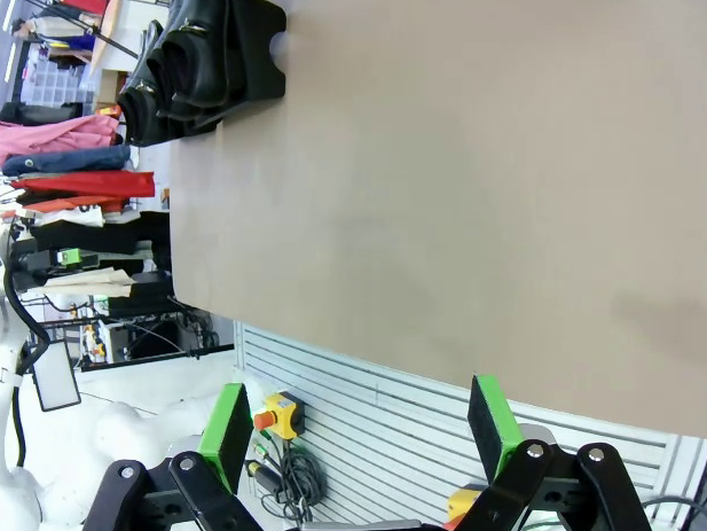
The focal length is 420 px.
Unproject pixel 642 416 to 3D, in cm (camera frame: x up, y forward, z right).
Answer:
(-12.8, 27.6, 24.6)

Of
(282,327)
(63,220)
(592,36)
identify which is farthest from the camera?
(63,220)

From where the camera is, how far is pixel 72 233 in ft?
5.28

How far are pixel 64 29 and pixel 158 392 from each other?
4.21 m

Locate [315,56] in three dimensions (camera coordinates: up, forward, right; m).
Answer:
(0.301, 0.547, -0.054)

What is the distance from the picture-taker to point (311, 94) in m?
0.56

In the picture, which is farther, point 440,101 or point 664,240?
point 440,101

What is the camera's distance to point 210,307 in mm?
852

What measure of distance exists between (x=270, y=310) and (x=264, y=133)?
0.29 meters

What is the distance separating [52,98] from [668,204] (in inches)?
312.05

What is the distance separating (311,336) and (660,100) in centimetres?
52.0

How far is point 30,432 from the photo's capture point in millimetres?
812

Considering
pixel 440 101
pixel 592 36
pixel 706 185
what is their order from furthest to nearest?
pixel 440 101
pixel 592 36
pixel 706 185

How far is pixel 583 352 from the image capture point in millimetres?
318

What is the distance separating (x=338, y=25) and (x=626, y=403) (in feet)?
1.84

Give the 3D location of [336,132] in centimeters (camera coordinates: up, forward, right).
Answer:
(17.4, 52.6, -2.2)

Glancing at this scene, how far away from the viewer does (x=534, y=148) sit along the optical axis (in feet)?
1.11

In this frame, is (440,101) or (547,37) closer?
(547,37)

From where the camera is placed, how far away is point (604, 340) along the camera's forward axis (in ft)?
1.00

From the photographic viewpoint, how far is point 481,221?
0.39m

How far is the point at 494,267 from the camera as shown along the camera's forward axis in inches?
14.98

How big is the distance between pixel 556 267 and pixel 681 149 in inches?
6.01

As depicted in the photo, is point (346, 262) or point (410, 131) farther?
point (346, 262)
